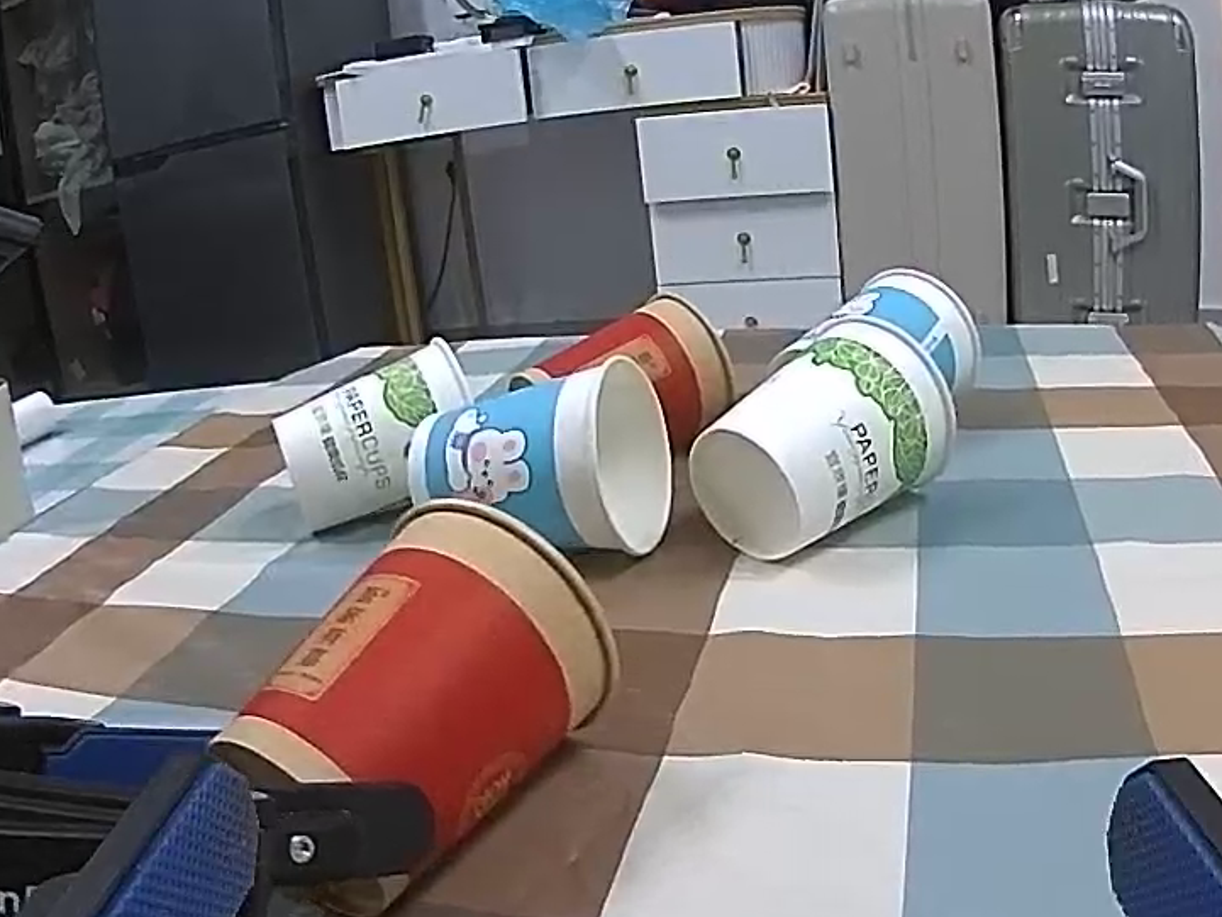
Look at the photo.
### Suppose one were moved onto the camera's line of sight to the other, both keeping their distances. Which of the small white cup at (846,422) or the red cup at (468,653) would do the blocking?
the red cup

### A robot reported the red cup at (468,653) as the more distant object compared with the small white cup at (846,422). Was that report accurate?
no

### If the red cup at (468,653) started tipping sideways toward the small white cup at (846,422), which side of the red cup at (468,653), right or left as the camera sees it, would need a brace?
right

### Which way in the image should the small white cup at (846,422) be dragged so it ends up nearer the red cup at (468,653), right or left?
left

